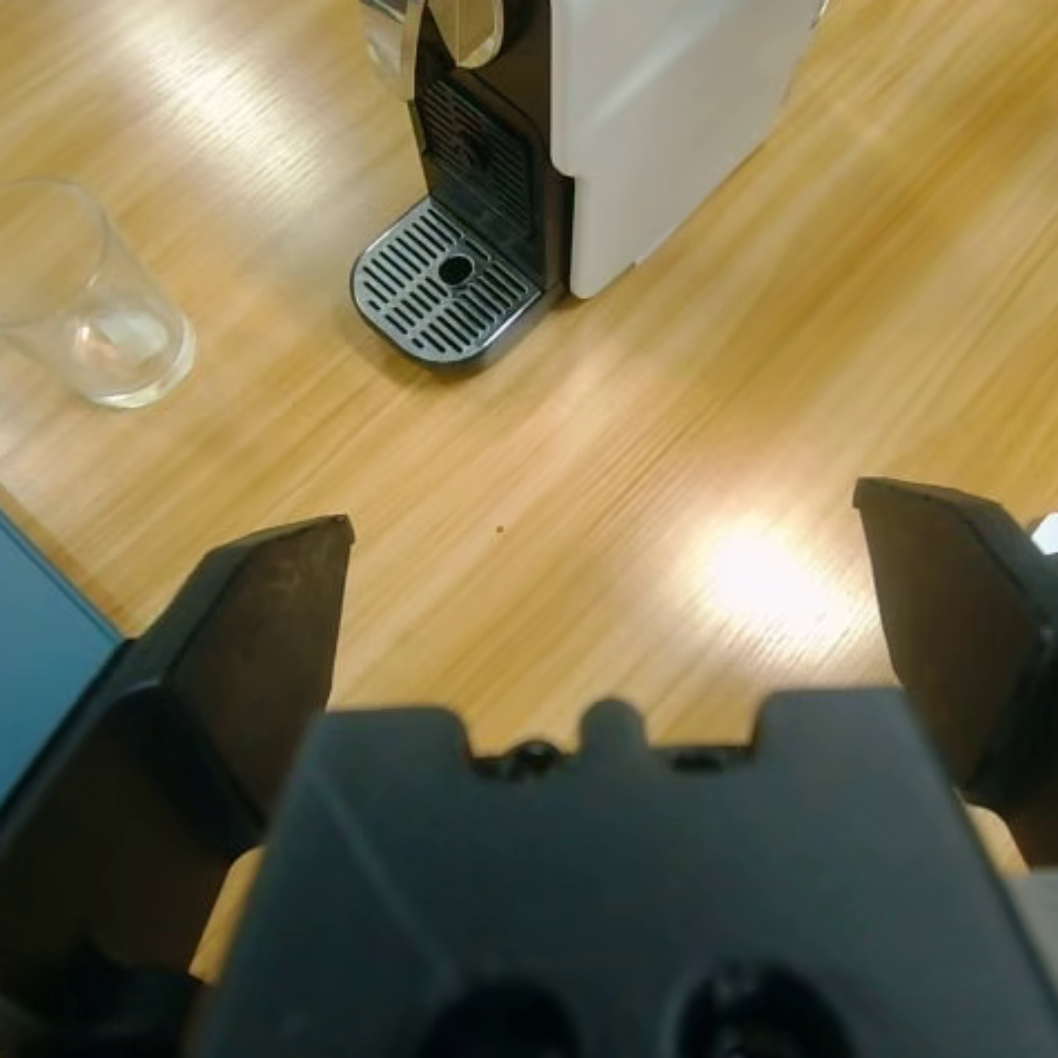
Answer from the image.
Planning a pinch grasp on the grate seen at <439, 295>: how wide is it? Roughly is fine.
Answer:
81 mm
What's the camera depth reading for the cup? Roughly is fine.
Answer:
313 mm
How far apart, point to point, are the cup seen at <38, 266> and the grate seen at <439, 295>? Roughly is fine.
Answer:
190 mm
